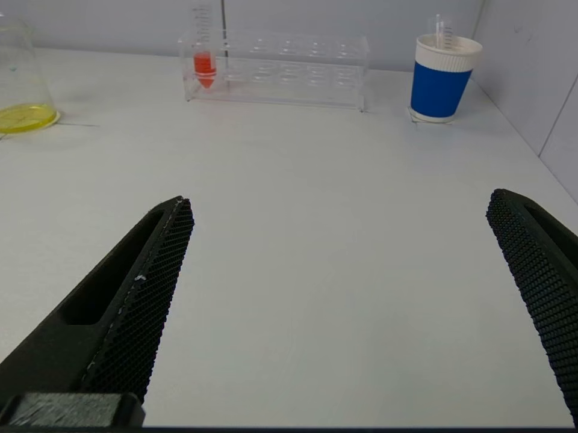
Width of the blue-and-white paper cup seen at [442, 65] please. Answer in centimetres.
6.3 centimetres
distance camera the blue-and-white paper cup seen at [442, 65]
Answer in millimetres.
449 millimetres
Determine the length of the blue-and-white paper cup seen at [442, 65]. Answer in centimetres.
8.8 centimetres
